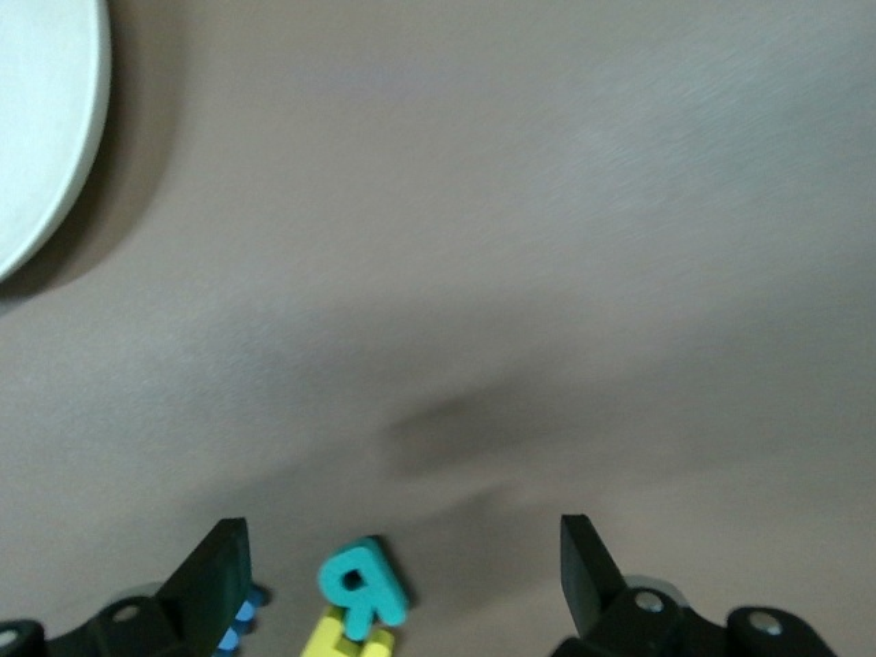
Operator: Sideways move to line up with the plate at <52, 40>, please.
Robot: 0.125 metres left
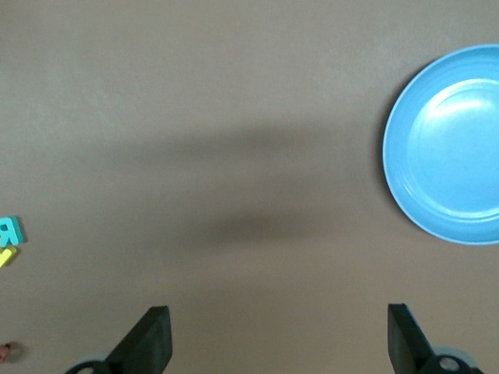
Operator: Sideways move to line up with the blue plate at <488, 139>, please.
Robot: 0.200 metres right
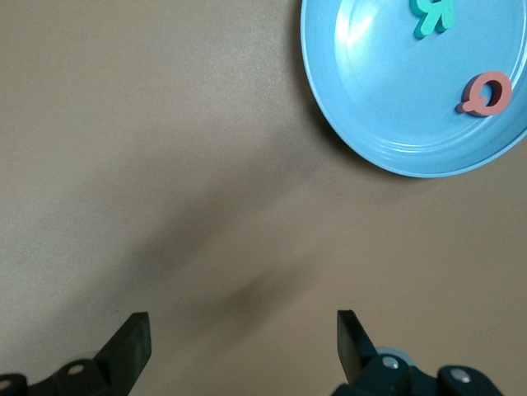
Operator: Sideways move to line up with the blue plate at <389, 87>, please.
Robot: 0.102 metres right
